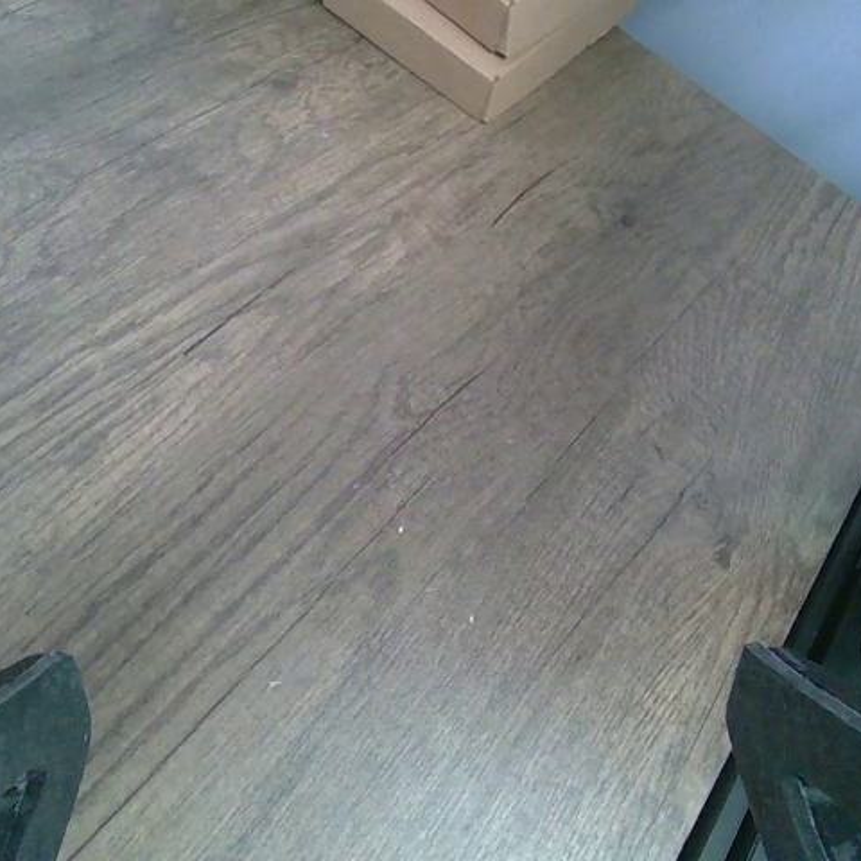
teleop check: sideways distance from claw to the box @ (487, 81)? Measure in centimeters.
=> right by 4.9 cm
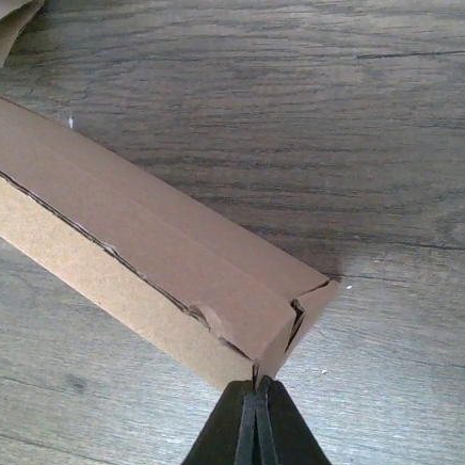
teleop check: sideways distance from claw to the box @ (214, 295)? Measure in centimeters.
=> left by 1.1 cm
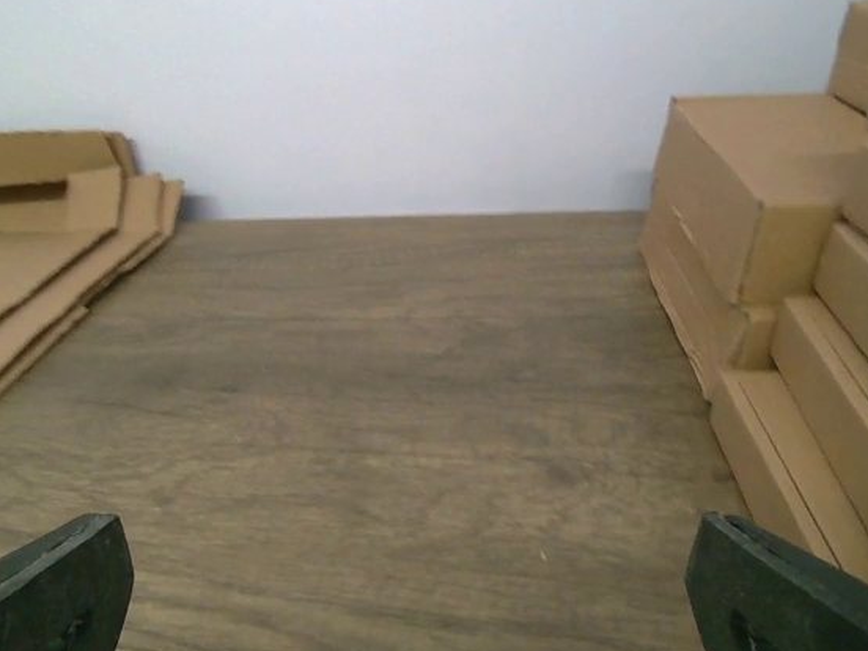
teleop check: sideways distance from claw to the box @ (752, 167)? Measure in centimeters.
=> right by 16.7 cm
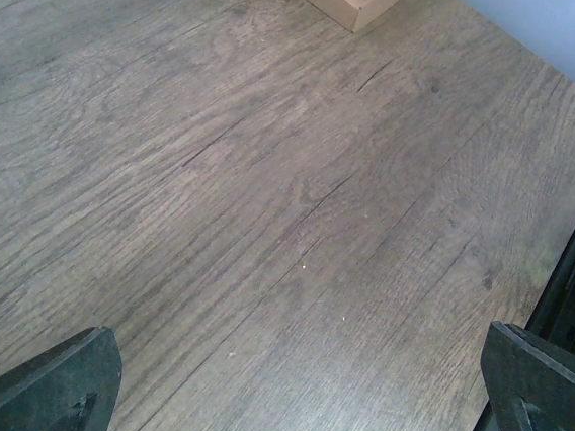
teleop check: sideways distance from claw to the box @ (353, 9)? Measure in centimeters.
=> right by 5.7 cm
